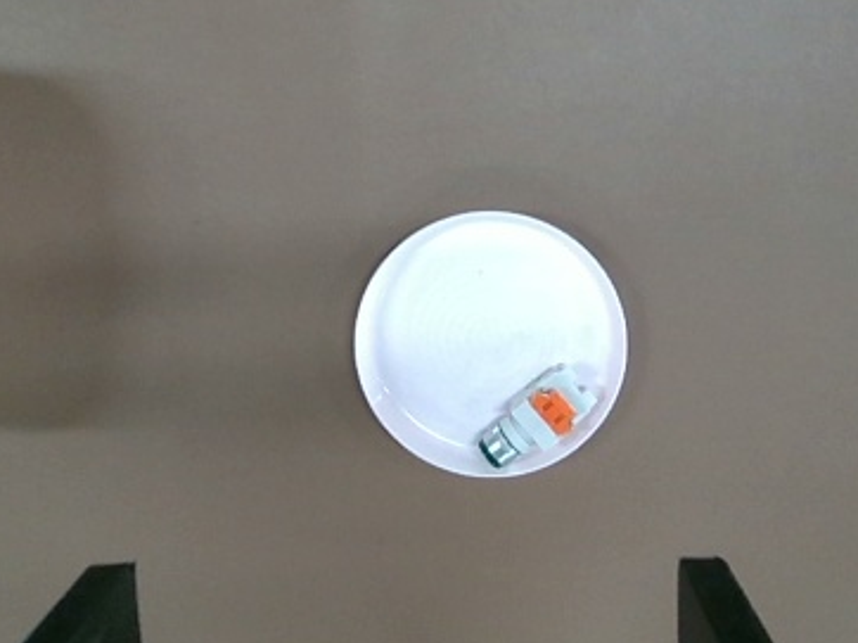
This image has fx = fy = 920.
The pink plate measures 18.6 centimetres across.
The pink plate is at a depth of 63.4 centimetres.
